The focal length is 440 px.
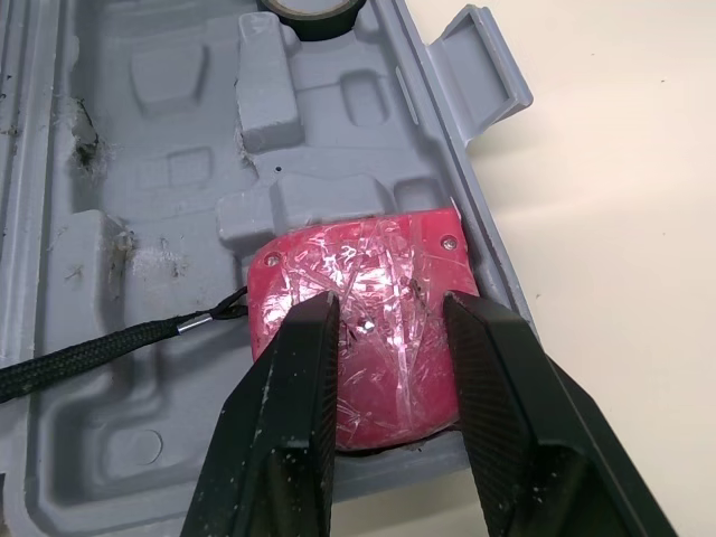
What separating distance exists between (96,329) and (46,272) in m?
0.022

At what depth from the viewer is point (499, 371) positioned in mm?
69

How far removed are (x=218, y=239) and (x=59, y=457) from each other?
6.4 centimetres

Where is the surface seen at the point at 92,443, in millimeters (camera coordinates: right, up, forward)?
(-65, -42, 107)

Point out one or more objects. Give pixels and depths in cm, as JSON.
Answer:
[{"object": "tape measure", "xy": [358, 269], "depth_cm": 10.7}]

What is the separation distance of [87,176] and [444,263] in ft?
0.366

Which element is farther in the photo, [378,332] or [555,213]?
[555,213]

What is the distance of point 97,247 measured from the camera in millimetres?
116

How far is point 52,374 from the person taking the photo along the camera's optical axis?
0.098 meters

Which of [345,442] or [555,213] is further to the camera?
[555,213]

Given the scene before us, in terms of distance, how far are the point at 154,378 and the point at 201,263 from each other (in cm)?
3.3

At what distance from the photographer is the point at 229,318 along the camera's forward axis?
114mm

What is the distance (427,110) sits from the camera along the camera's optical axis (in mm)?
130

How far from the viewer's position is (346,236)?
0.364 ft

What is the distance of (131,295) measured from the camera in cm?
12.1

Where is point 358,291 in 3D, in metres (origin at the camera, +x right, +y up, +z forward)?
(0.000, -0.004, 0.105)

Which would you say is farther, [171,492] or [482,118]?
[482,118]

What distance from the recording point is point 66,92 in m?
0.137
